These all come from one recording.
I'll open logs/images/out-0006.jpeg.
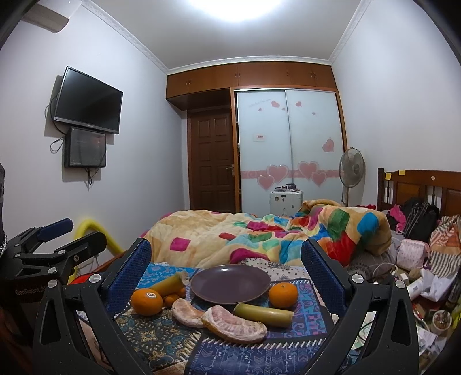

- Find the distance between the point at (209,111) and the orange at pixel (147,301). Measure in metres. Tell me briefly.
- Somewhere around 3.096 meters.
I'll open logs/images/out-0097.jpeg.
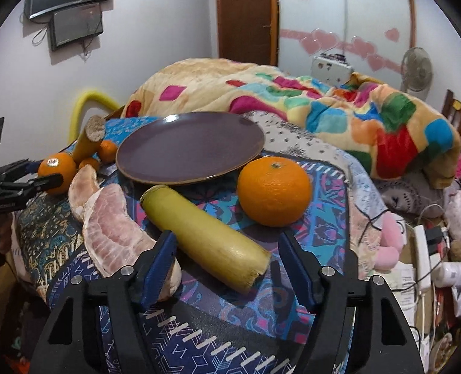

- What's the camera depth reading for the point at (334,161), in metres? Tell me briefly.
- Roughly 0.216 meters from the viewpoint.
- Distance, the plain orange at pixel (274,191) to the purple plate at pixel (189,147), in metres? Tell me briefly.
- 0.146 meters
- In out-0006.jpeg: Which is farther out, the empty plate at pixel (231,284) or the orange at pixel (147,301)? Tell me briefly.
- The farther one is the empty plate.
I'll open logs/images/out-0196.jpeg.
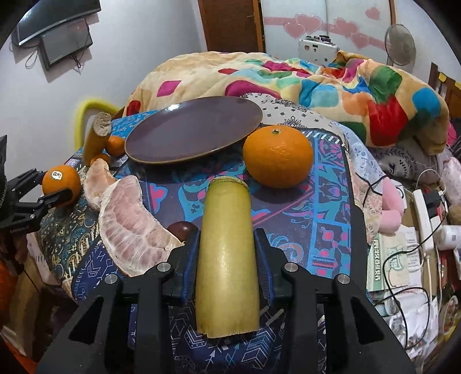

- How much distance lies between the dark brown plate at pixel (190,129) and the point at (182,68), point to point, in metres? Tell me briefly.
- About 0.578 meters, straight-line.
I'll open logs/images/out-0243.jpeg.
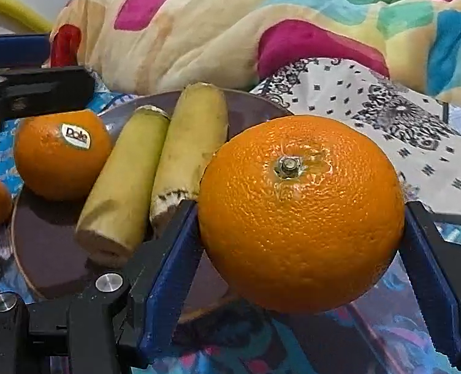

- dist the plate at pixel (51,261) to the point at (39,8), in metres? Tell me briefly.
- Just about 1.431 meters.
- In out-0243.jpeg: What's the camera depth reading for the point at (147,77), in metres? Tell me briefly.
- Depth: 0.502 meters.
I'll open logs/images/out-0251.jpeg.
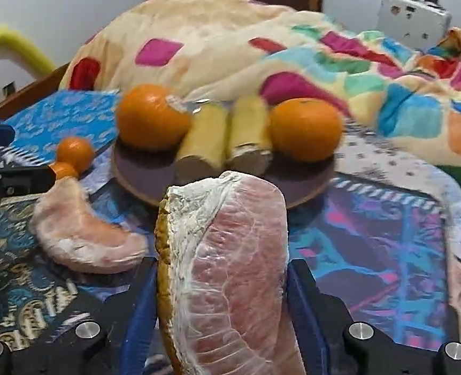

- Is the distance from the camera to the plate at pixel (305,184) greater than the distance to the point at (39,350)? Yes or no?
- yes
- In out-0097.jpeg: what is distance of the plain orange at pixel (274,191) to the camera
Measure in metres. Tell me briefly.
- About 0.130 meters.
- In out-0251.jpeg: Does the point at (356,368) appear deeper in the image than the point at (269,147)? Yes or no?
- no
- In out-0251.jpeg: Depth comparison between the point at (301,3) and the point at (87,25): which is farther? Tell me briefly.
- I think the point at (301,3).
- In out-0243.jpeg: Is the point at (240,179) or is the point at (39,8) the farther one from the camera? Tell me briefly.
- The farther one is the point at (39,8).
